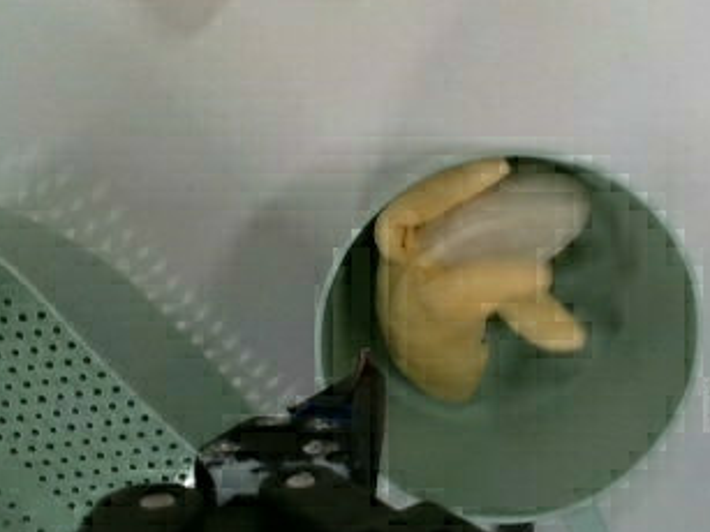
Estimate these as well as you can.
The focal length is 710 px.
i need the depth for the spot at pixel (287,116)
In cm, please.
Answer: It's roughly 29 cm from the lens.
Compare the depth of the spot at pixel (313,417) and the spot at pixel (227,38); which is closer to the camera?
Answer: The spot at pixel (313,417) is nearer.
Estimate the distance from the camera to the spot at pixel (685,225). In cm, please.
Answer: That's 27 cm.
